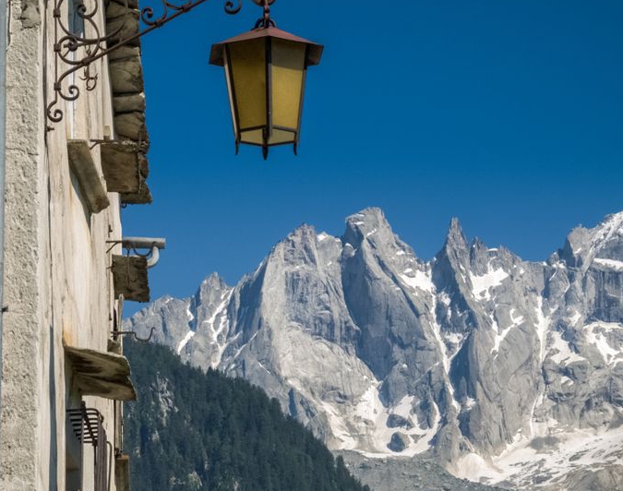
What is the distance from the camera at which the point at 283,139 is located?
14.5m

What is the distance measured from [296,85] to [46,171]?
142cm

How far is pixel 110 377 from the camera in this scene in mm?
16248

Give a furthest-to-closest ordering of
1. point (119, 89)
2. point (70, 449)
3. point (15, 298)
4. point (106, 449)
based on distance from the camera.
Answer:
point (119, 89) → point (106, 449) → point (70, 449) → point (15, 298)

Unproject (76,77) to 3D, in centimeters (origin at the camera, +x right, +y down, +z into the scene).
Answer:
(-146, -105, 1855)

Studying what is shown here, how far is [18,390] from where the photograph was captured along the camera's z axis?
12553mm

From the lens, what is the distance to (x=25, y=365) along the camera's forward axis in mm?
12601

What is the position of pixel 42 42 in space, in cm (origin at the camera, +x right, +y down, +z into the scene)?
(-119, -90, 1326)

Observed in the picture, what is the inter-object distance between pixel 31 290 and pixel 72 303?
13.6 feet

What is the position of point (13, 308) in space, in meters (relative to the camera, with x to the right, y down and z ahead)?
(-1.27, 0.27, 12.68)

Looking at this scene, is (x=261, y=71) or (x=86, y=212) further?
(x=86, y=212)

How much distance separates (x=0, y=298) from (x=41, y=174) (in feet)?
2.41

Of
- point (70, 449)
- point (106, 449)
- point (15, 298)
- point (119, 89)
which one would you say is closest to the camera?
point (15, 298)

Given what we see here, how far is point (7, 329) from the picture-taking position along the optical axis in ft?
41.4

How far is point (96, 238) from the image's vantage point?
2258 cm

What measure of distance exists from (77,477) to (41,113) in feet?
15.3

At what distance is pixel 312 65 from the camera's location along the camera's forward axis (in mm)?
14426

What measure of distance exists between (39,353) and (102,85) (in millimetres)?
10540

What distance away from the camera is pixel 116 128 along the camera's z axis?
26.8 m

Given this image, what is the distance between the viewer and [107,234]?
26.9 m

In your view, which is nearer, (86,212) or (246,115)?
(246,115)

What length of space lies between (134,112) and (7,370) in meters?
14.3

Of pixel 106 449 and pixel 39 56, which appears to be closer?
pixel 39 56
